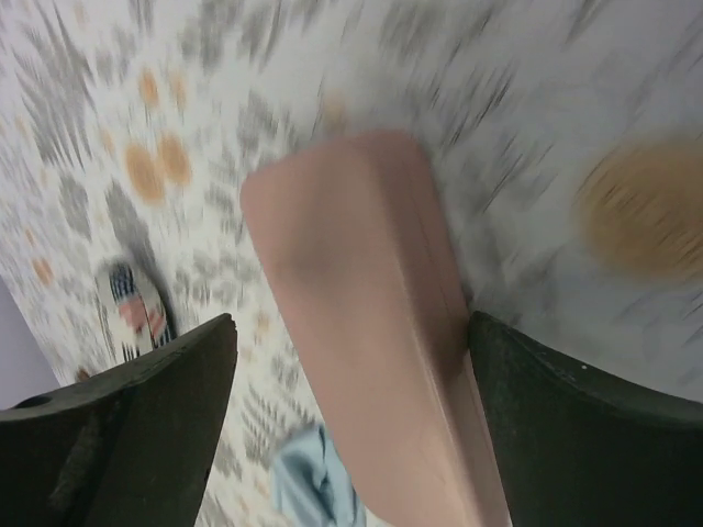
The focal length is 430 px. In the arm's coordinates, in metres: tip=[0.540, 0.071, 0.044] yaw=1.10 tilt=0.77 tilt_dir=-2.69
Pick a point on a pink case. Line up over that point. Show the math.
Pink case: at (345, 220)
Going straight down, the gripper lands at: (350, 324)
Gap right in the image: about 0.001 m
Gap up in the image: about 0.038 m
Image right, in the arm's axes = (cos(yaw), sin(yaw)) = (cos(1.10), sin(1.10)) = (0.454, 0.891)
Image up, in the arm's axes = (-sin(yaw), cos(yaw)) = (-0.891, 0.454)
Move = gap right * image right + gap up * image up = 0.001 * (0.454, 0.891) + 0.038 * (-0.891, 0.454) = (-0.033, 0.018) m
New position = tip + move = (0.540, 0.071) + (-0.033, 0.018) = (0.507, 0.089) m
Length of the move = sqrt((-0.033)^2 + 0.018^2) = 0.038 m
Lined up already (within 0.02 m)? 0.038 >= 0.02, so no
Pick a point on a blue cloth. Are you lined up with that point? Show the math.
Blue cloth: at (313, 493)
Going straight down, the gripper lands at: (350, 324)
Gap right in the image: about -0.061 m
Gap up in the image: about -0.170 m
Image right, in the arm's axes = (cos(yaw), sin(yaw)) = (cos(1.10), sin(1.10)) = (0.454, 0.891)
Image up, in the arm's axes = (-sin(yaw), cos(yaw)) = (-0.891, 0.454)
Move = gap right * image right + gap up * image up = -0.061 * (0.454, 0.891) + (-0.170) * (-0.891, 0.454) = (0.124, -0.132) m
New position = tip + move = (0.540, 0.071) + (0.124, -0.132) = (0.664, -0.061) m
Length of the move = sqrt(0.124^2 + (-0.132)^2) = 0.181 m
Lined up (within 0.02 m)? 0.181 >= 0.02, so no
